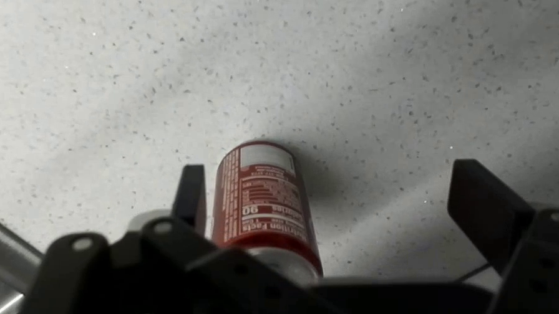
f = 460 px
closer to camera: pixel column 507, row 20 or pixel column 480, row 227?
Pixel column 480, row 227.

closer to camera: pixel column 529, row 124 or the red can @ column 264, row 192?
The red can @ column 264, row 192.

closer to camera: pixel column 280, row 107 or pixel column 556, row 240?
Pixel column 556, row 240.

